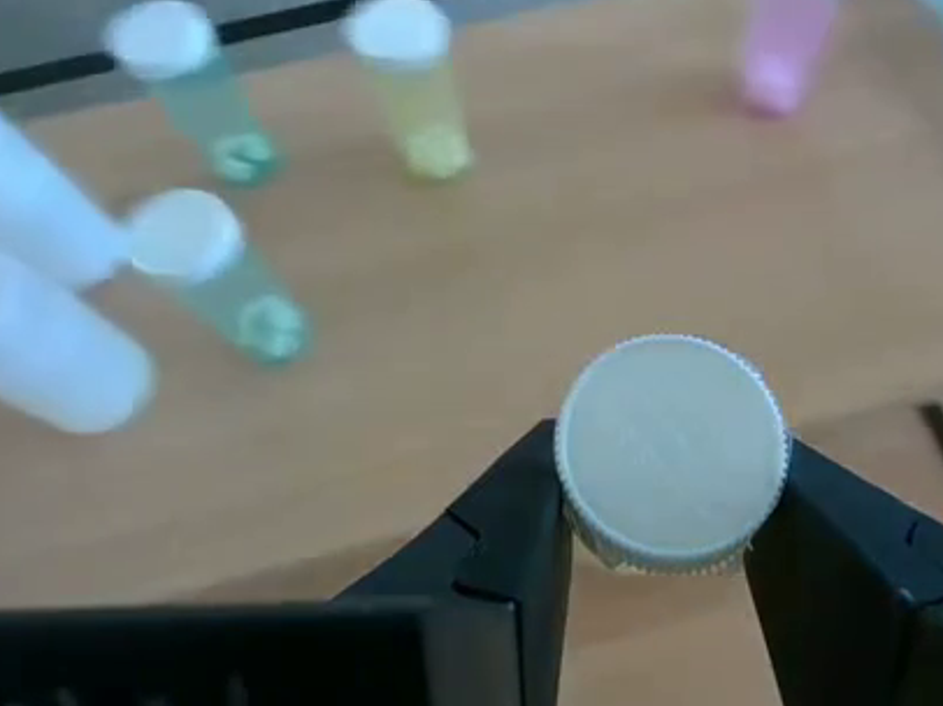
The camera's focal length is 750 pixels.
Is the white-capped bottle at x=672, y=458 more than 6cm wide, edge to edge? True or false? false
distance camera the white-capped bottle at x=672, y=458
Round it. The camera is separated from the white-capped bottle at x=672, y=458 by 9cm.
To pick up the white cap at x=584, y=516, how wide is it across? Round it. To grasp the white cap at x=584, y=516, the gripper must open about 3cm.
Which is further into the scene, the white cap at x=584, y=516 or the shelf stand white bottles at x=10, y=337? Between the white cap at x=584, y=516 and the shelf stand white bottles at x=10, y=337, the greater distance from the camera belongs to the shelf stand white bottles.
